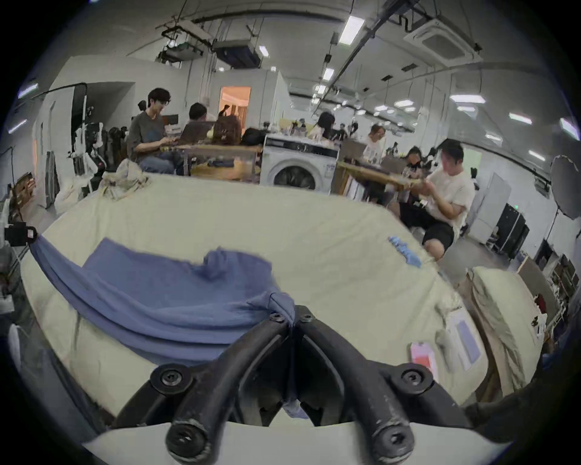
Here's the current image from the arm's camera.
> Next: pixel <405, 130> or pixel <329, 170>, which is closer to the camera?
Pixel <329, 170>.
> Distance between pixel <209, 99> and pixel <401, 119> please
Around 24.0 feet.
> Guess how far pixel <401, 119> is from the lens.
Around 16.5 feet.
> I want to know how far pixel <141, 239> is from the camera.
Around 1.4 feet.
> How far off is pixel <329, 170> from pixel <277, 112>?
Around 18.8 feet.
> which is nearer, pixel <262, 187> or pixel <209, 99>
Pixel <262, 187>.
